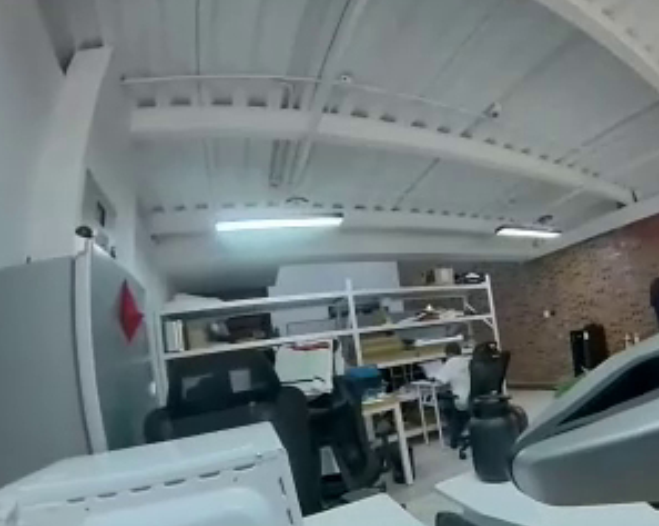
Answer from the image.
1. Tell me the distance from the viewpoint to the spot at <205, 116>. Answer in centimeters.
Around 237.2 cm
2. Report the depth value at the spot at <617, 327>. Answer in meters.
Around 3.582 m
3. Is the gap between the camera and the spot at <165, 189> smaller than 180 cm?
No
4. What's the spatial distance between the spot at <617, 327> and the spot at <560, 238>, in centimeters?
Around 165.7 cm
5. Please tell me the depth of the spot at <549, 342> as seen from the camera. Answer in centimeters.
Around 446.9 cm
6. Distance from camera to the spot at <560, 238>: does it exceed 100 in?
Yes
